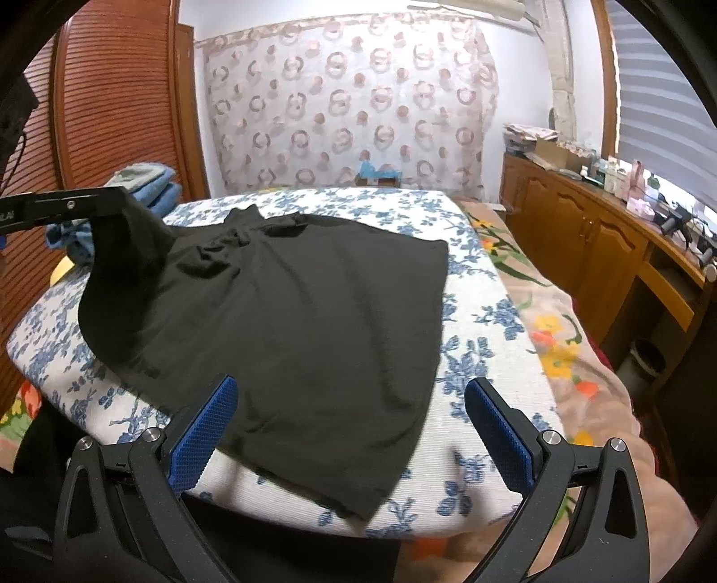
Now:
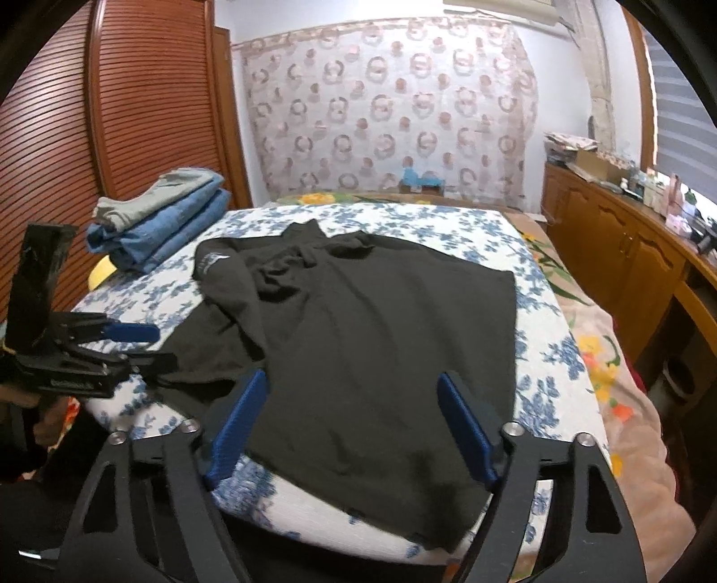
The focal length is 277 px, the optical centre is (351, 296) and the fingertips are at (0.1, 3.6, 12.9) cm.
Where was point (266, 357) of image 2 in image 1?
[195, 329]
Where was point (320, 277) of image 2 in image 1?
[252, 254]
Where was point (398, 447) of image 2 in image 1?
[312, 407]
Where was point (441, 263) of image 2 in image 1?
[372, 236]
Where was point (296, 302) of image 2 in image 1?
[226, 276]
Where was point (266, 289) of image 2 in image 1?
[200, 266]
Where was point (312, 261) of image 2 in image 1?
[246, 239]
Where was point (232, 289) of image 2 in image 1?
[168, 268]
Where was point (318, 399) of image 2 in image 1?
[236, 362]
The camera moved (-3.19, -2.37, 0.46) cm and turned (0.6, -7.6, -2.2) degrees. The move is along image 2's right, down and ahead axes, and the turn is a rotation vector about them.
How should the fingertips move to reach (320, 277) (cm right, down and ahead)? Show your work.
Same point in image 1: (252, 254)
Lens distortion: too large to triangulate
Estimated depth ~ 26.8 cm
Right of the camera = (x - centre x) * depth / focal length = (320 - 351) * 26.8 / 277 = -3.0 cm
Down from the camera = (y - centre y) * depth / focal length = (277 - 296) * 26.8 / 277 = -1.8 cm
Offset = (right, down, depth) - fingertips = (-3.0, -1.8, 26.8) - (0.1, 3.6, 12.9) = (-3.1, -5.4, 13.9) cm
Would closing now pinch that exact spot? no
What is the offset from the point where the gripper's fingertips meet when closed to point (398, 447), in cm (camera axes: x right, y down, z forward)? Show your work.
Same point in image 1: (312, 407)
Lens distortion: too large to triangulate
Estimated depth ~ 13.3 cm
Right of the camera ~ 2.6 cm
Down from the camera ~ 8.2 cm
Offset = (right, down, depth) - fingertips = (2.6, 8.2, 13.3) - (0.1, 3.6, 12.9) = (2.5, 4.6, 0.4) cm
Would closing now pinch that exact spot? no
